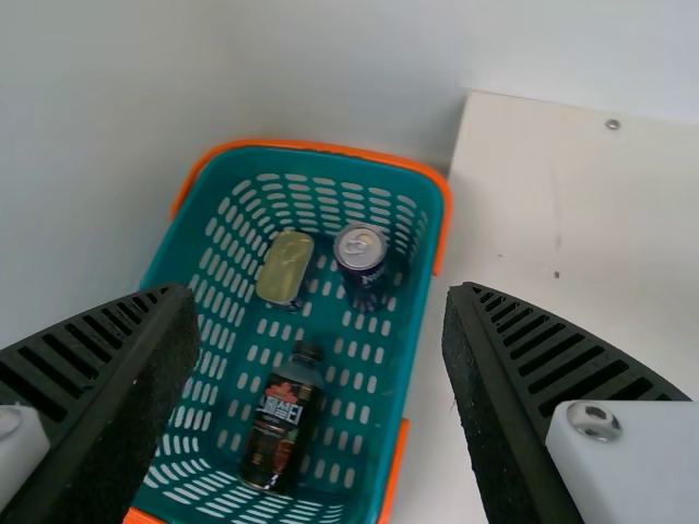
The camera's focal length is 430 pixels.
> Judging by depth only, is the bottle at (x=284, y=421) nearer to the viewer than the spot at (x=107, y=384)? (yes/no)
No
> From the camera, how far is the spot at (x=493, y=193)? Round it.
I'd estimate 47 centimeters.
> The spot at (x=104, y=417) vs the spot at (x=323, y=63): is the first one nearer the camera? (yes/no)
Yes
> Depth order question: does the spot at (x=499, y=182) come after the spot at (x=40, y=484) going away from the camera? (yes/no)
Yes
